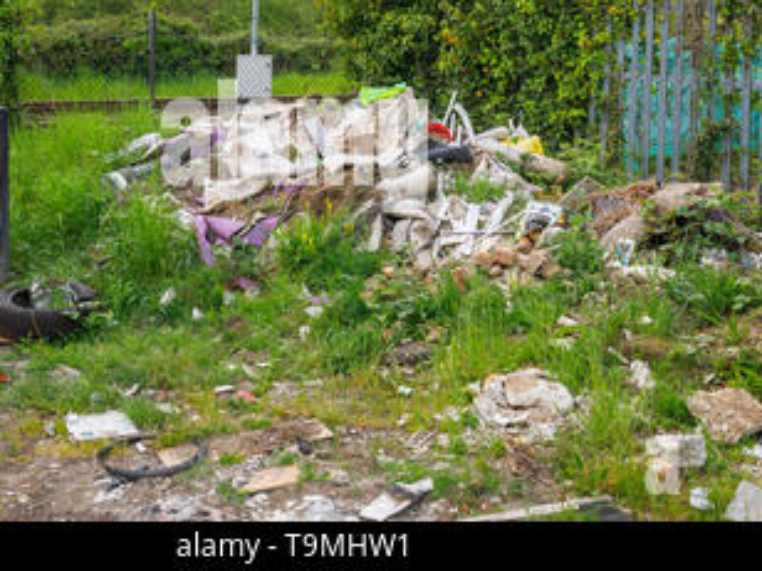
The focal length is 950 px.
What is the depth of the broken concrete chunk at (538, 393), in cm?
521.1
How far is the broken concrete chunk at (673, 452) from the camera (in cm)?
453.3
